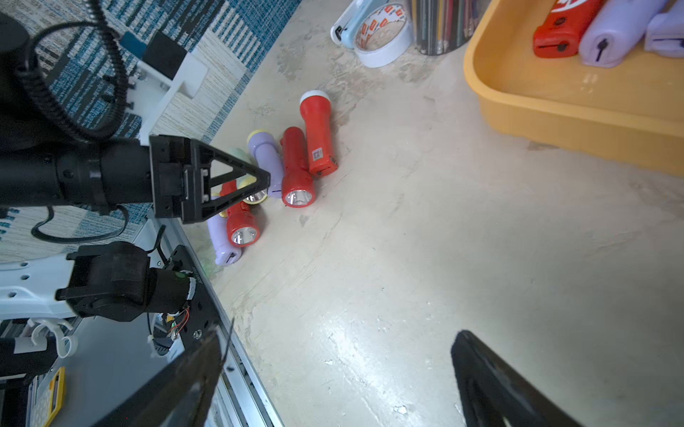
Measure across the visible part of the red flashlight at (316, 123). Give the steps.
True size ≈ 12.0 cm
Opposite edges: (313, 90), (323, 175)
Size in pixels = sqrt((323 - 313)^2 + (175 - 90)^2) = 86 px
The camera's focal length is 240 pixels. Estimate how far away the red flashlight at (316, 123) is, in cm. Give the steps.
Distance = focal length * true size / size in pixels = 240 * 12.0 / 86 = 33.5 cm
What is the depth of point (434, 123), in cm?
29.1
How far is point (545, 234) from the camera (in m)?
0.204
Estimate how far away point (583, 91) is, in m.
0.219
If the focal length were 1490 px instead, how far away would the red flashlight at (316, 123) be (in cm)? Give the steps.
Distance = focal length * true size / size in pixels = 1490 * 12.0 / 86 = 207.9 cm
